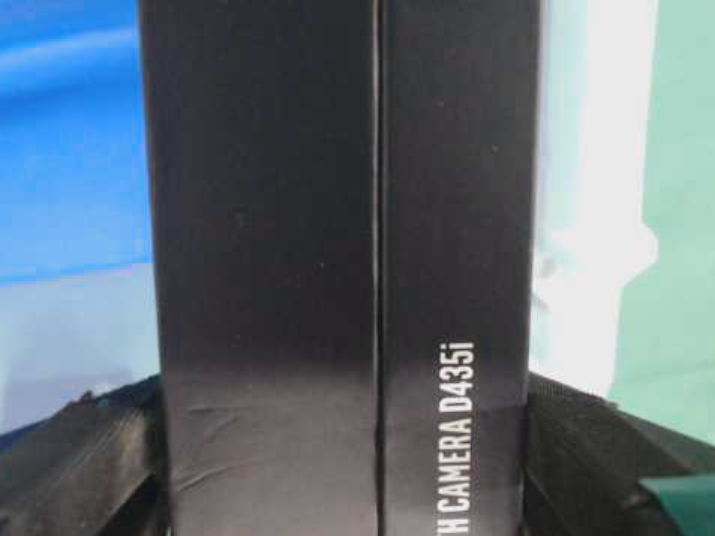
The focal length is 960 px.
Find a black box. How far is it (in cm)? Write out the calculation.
Pixel: (459, 59)
Edges: (382, 338), (526, 338)
Apparent size = 526 - 382 = 144 px
Physical size: about 2.0 cm
Depth = focal length * physical size / apparent size = 960 * 2.0 / 144 = 13.3 cm
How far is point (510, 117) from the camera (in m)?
0.12
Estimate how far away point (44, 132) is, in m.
0.34
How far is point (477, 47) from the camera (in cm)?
12.2
